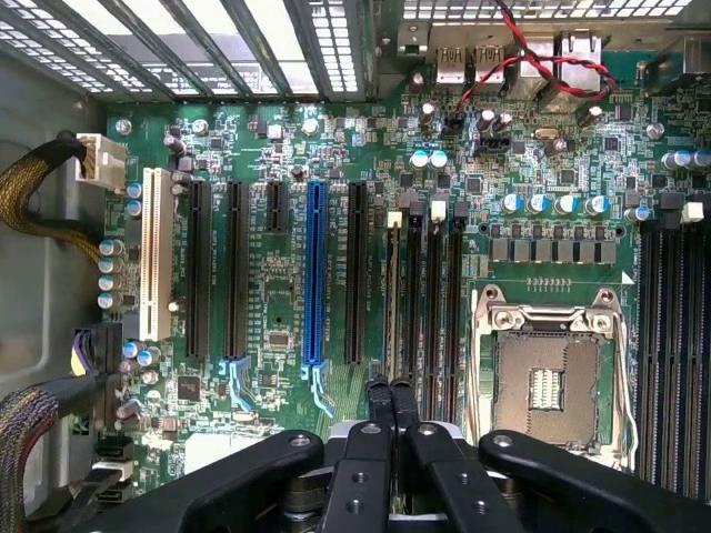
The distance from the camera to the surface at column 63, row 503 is 225 mm.
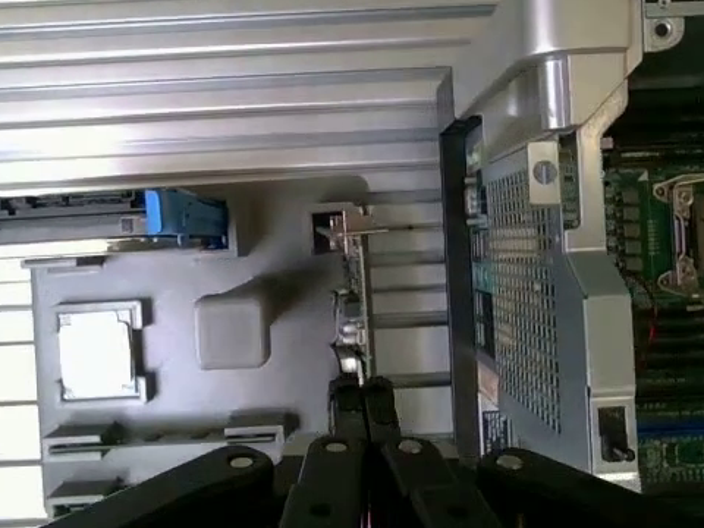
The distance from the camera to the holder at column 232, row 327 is 225 mm.
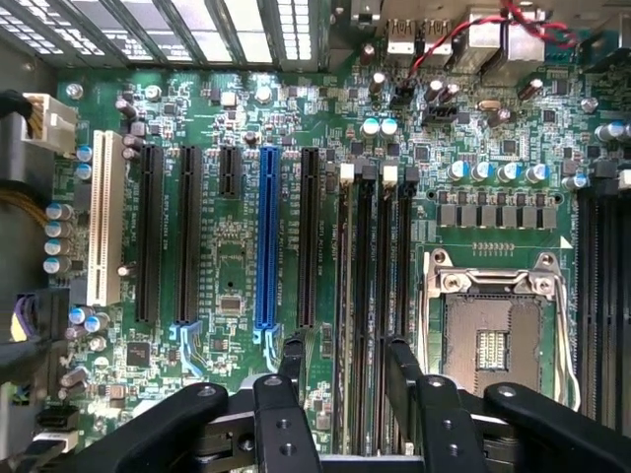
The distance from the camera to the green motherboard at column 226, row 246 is 201 mm.
